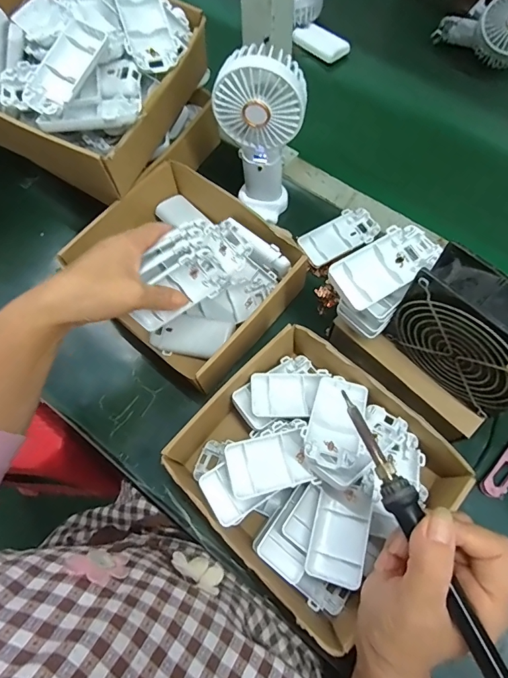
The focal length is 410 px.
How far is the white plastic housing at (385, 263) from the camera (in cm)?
35.2
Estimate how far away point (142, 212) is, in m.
0.424
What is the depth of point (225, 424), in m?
0.332
